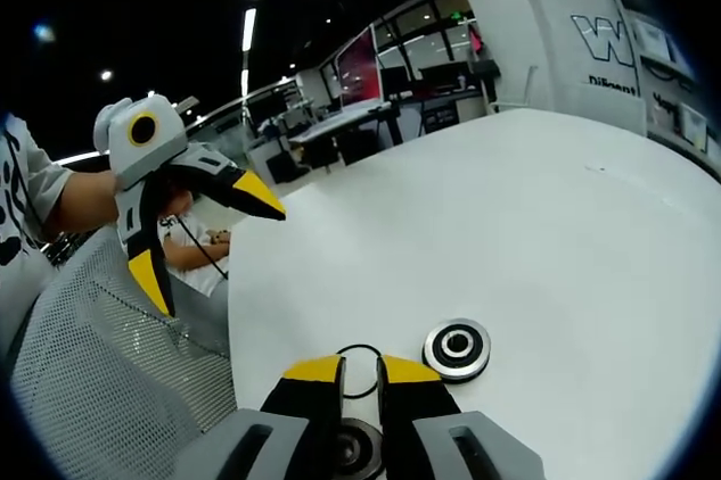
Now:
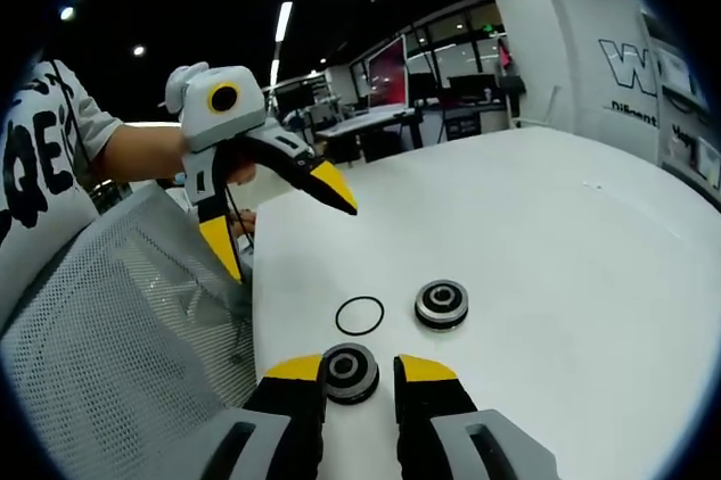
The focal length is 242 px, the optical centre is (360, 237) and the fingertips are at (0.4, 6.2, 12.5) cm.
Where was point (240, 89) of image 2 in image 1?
[158, 117]
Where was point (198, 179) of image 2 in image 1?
[128, 216]
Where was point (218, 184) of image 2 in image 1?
[145, 219]
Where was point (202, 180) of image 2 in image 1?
[131, 217]
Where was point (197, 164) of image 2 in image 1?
[128, 201]
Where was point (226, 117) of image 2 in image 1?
[148, 149]
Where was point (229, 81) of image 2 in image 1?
[146, 111]
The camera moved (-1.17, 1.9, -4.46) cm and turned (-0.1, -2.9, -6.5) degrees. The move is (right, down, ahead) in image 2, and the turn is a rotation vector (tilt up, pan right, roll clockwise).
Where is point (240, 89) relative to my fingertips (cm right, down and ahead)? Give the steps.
Match in image 1: (158, 117)
Lens distortion: too large to triangulate
Depth ≈ 15.1 cm
Right of the camera ≈ -9.6 cm
Down from the camera ≈ -12.0 cm
Offset = (right, down, depth) - fingertips = (-9.6, -12.0, 15.1) - (0.4, 6.2, 12.5) = (-10.0, -18.2, 2.6) cm
Between the fingers? no
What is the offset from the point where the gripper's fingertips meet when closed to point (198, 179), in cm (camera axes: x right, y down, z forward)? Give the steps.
Match in image 1: (128, 216)
Lens distortion: too large to triangulate
Depth ≈ 15.7 cm
Right of the camera ≈ -12.8 cm
Down from the camera ≈ -4.6 cm
Offset = (right, down, depth) - fingertips = (-12.8, -4.6, 15.7) - (0.4, 6.2, 12.5) = (-13.2, -10.8, 3.2) cm
Between the fingers? no
